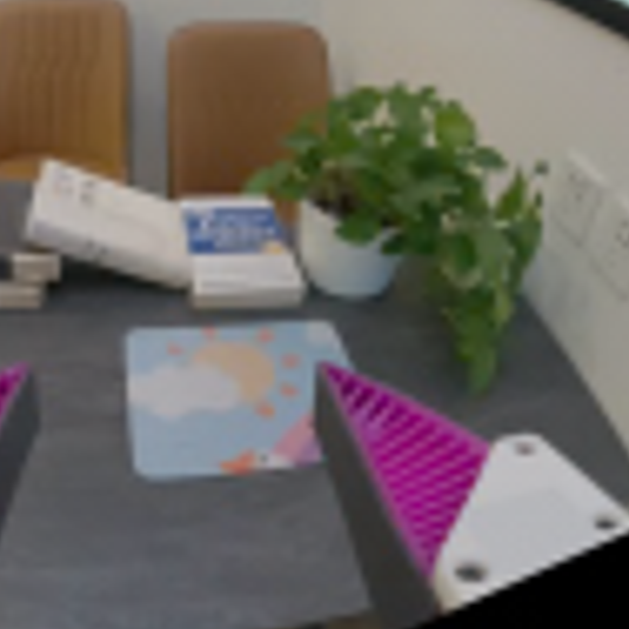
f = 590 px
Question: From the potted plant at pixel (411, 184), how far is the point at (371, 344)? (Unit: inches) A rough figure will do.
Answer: around 8 inches

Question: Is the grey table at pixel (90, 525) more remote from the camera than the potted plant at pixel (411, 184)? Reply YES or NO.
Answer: NO

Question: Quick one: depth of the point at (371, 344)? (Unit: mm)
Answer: around 733 millimetres

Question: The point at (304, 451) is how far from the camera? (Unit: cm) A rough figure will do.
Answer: around 60 centimetres

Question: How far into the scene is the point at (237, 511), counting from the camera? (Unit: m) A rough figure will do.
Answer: around 0.53 metres

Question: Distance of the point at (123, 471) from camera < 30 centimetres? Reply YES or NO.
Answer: NO

